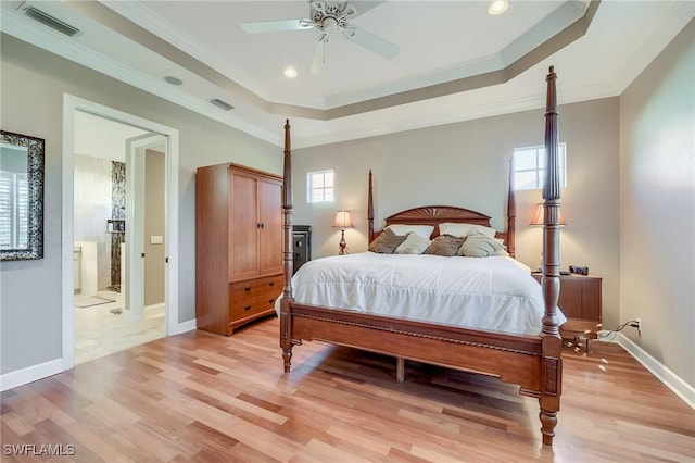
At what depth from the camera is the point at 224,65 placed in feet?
10.3

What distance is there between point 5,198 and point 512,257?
16.1 feet

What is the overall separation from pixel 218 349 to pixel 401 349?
1.96 meters

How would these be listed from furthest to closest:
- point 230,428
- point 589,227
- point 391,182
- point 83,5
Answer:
point 391,182 → point 589,227 → point 83,5 → point 230,428

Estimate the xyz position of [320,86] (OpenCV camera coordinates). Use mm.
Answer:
(-350, -1906, 3654)

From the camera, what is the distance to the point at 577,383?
2.23 meters

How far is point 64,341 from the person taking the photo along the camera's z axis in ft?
7.84

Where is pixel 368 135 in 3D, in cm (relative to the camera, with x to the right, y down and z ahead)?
(35, -157, 454)

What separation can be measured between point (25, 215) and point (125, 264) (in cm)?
183

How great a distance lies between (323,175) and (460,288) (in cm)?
373

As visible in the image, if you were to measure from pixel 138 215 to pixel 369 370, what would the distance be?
3.64 metres

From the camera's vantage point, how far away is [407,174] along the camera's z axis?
4258 millimetres

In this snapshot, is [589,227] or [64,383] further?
[589,227]

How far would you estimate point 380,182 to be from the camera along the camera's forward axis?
4.46m

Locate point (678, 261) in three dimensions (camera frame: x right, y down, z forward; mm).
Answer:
(2582, 233, 2170)

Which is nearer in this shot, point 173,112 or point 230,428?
point 230,428

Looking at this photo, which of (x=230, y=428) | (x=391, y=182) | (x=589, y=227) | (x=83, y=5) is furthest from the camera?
(x=391, y=182)

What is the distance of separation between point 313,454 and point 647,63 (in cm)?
414

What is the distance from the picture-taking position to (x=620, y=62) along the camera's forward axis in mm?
2732

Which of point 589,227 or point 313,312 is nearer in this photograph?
point 313,312

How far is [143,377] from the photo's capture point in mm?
2281

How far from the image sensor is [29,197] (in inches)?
87.0

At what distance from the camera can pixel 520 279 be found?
5.89 ft
